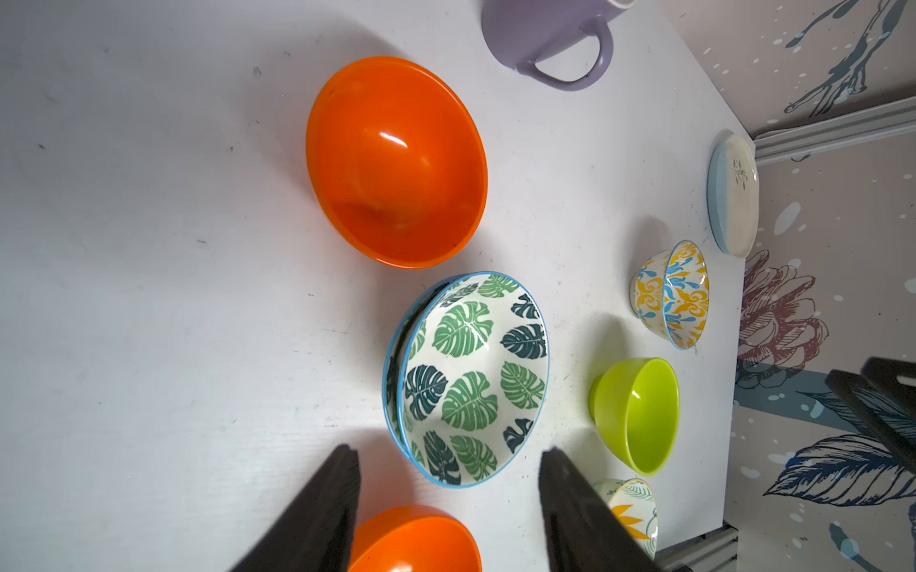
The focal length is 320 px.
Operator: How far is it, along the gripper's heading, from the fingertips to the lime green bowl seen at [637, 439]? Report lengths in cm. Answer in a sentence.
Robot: The axial distance from the jaws to the lime green bowl seen at [637, 439] is 18.5 cm.
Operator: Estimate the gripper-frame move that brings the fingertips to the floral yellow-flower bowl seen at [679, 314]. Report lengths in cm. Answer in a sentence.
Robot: The hand-frame displacement from the fingertips to the floral yellow-flower bowl seen at [679, 314] is 29.7 cm to the right, 14.0 cm down and 29.4 cm forward.
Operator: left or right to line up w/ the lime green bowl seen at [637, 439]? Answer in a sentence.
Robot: Aligning the TCP with the lime green bowl seen at [637, 439] requires a shift to the right.
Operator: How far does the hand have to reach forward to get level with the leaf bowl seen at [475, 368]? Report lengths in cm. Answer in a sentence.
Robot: The forward distance from the fingertips along the gripper's pointing direction to the leaf bowl seen at [475, 368] is 13.0 cm.
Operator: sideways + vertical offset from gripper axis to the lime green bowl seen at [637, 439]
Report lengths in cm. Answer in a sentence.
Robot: The sideways and vertical offset from the gripper's axis to the lime green bowl seen at [637, 439] is 20.9 cm to the right and 22.6 cm down.
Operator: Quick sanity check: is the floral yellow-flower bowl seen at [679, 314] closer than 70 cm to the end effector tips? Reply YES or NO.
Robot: YES
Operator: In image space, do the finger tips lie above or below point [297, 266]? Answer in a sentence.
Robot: The finger tips appear below point [297, 266] in the picture.
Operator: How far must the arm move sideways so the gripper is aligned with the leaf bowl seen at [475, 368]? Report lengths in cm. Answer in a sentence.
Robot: To line the gripper up with the leaf bowl seen at [475, 368], it needs to move 1.7 cm to the right.
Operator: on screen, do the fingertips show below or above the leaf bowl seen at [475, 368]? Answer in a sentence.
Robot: The fingertips appear below the leaf bowl seen at [475, 368] in the photo.
